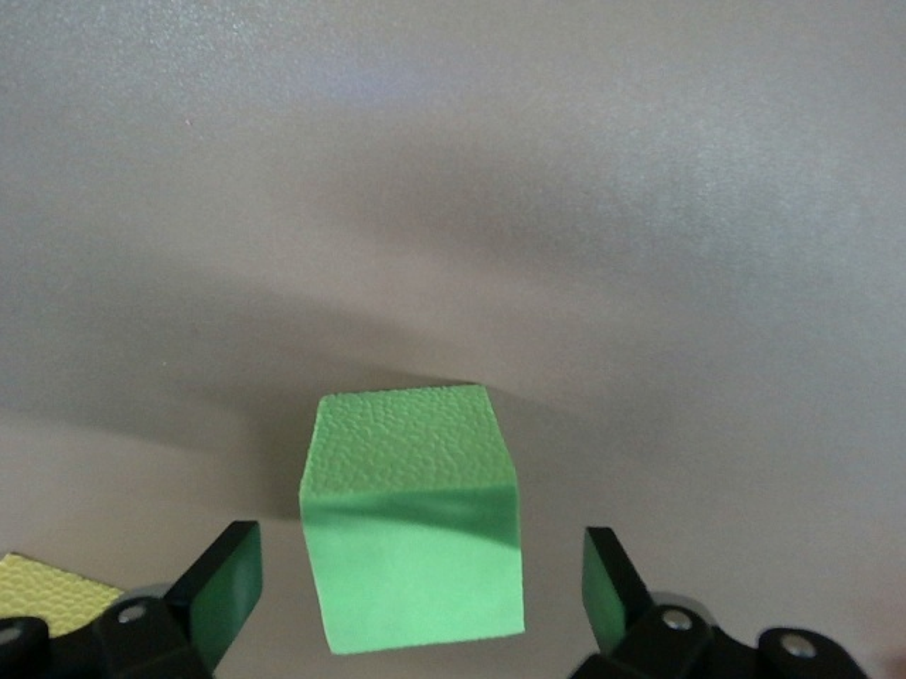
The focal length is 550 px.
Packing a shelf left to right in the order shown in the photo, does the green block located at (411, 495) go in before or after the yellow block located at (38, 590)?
after

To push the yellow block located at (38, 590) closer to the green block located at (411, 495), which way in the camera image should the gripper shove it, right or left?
right

